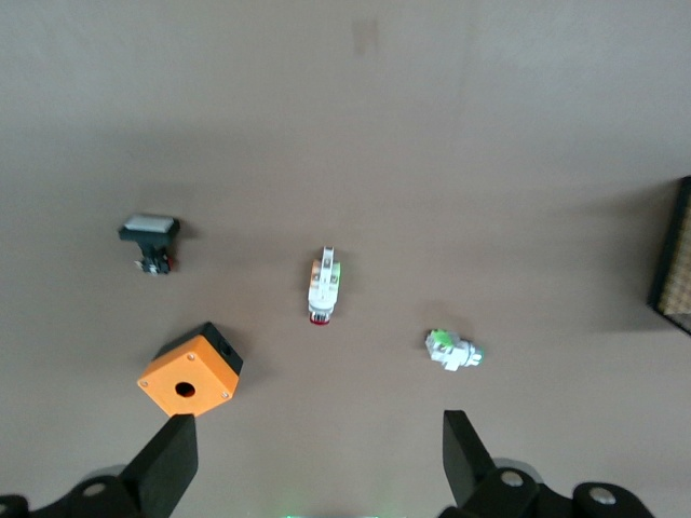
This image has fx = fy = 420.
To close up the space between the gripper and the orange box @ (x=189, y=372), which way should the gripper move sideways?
Left

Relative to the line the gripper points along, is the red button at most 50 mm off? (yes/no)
Yes

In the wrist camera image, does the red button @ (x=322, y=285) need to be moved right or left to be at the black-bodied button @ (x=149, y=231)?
Left

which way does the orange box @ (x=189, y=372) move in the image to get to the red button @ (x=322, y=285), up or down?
Up

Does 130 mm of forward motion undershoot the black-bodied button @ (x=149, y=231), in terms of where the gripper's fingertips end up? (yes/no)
Yes

